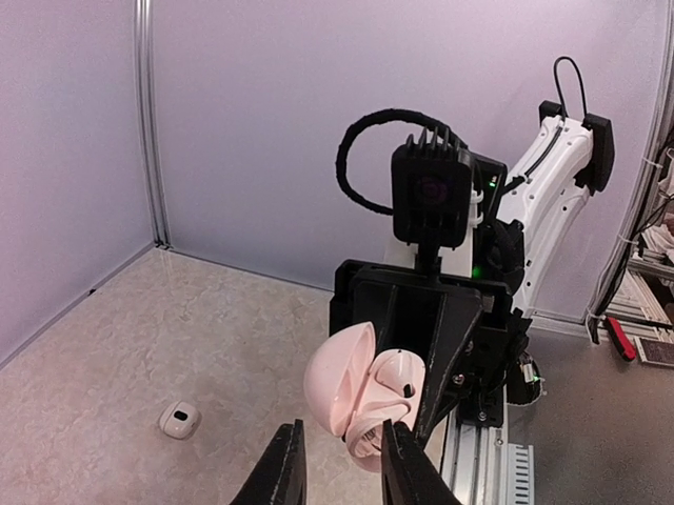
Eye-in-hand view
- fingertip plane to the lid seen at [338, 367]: 2.5 centimeters
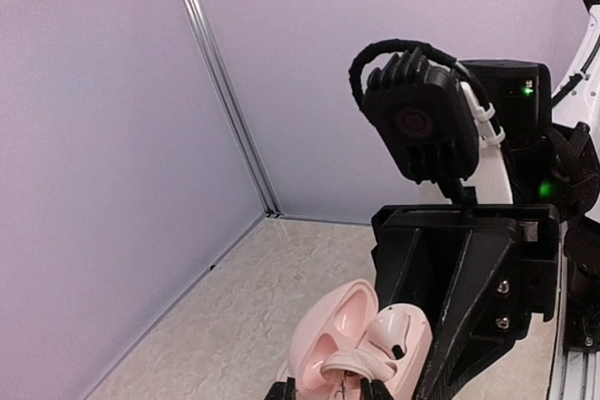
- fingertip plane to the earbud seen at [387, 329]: 2.1 centimeters
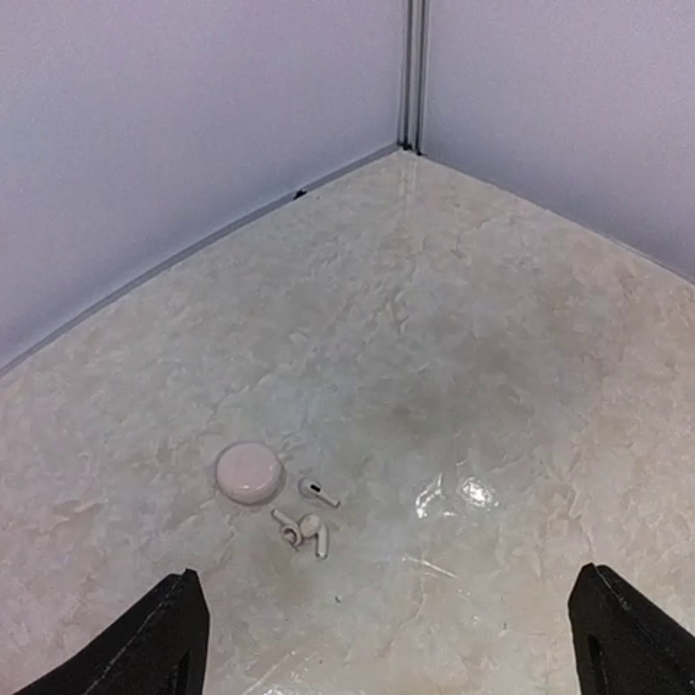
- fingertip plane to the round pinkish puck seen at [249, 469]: 22.6 centimeters
